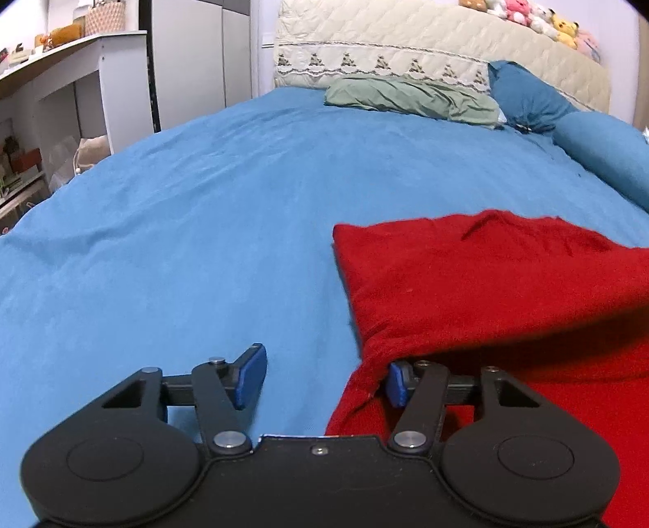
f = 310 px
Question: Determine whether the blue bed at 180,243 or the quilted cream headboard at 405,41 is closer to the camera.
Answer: The blue bed

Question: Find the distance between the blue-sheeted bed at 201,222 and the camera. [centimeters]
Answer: 24.9 centimeters

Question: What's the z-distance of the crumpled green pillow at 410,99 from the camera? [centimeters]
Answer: 85.9 centimeters

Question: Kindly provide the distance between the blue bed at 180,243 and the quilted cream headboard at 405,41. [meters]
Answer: 1.341 meters

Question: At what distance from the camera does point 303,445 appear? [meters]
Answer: 0.057 meters

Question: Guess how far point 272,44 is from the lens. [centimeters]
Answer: 120.7 centimeters

